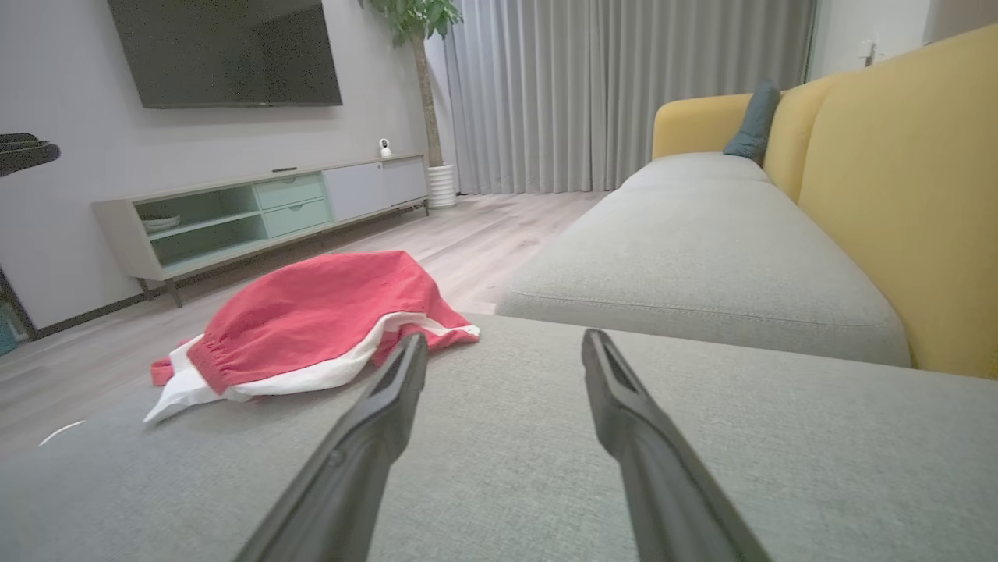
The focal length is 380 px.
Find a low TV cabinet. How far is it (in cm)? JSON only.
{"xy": [264, 211], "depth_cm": 205.4}
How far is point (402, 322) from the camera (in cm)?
36.8
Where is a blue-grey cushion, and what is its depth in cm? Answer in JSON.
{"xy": [752, 121], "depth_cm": 191.2}
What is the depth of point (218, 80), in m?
1.985
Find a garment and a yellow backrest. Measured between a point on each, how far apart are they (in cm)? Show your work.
Garment: pixel (311, 320), depth ≈ 36.0 cm
Yellow backrest: pixel (897, 188), depth ≈ 56.0 cm
Offset across the image ≈ 81.1 cm
Depth offset = 56.0 − 36.0 = 20.0 cm
Distance = √(offset across the image² + depth offset²) = √(81.1² + 20.0²) = 83.5 cm
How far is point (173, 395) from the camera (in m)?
0.337
